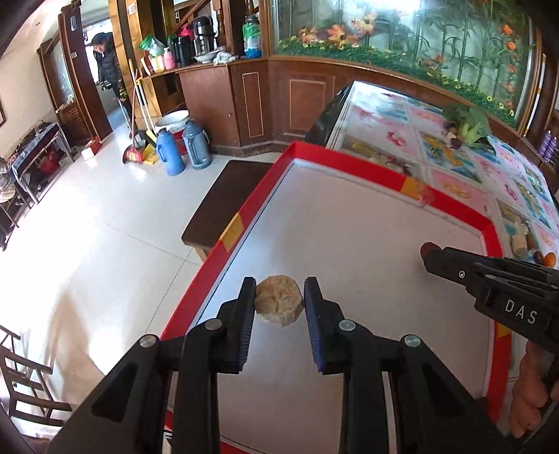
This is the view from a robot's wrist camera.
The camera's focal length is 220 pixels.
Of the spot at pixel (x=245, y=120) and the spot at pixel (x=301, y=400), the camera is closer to the spot at pixel (x=301, y=400).
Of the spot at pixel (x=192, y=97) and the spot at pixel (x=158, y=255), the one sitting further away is the spot at pixel (x=192, y=97).
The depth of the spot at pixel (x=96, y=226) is 115.1 cm.
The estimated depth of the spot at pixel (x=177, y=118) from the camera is 134.2 cm.
